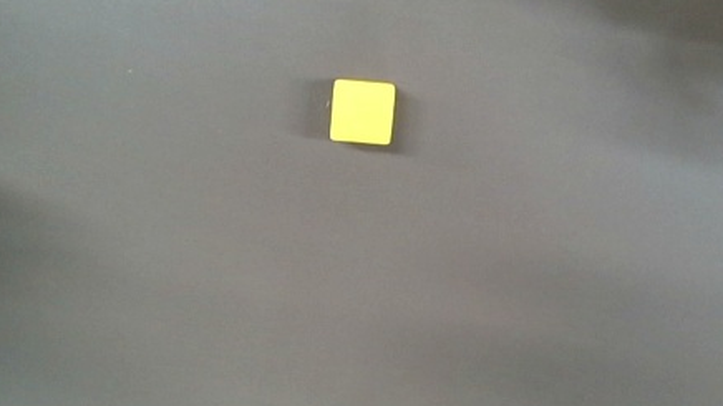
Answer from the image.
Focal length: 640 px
Q: Would the yellow block make it through a 10 centimeters-wide passage?
A: Yes
